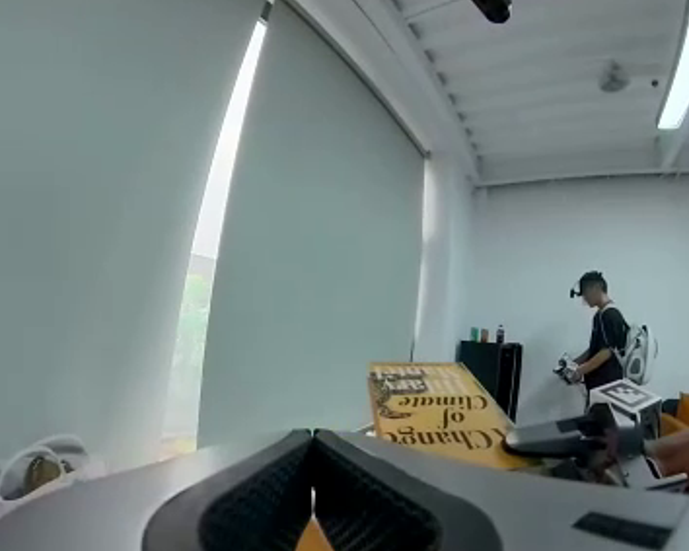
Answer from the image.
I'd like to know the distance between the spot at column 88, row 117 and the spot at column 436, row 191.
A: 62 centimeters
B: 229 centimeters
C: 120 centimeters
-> B
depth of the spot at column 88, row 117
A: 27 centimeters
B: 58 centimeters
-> B
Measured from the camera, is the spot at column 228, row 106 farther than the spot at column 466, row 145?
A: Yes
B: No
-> B
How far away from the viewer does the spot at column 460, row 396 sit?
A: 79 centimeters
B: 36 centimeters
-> B
